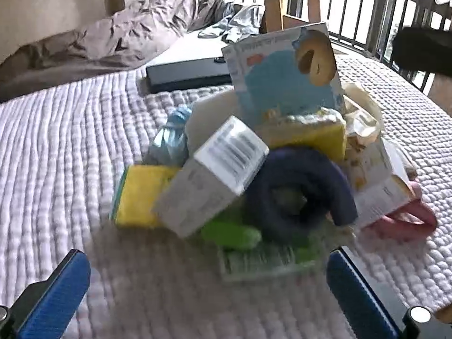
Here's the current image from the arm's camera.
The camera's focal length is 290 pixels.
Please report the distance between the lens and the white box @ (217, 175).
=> The white box @ (217, 175) has a depth from the camera of 134 mm.
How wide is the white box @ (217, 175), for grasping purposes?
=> The real-world width of the white box @ (217, 175) is close to 29 mm.
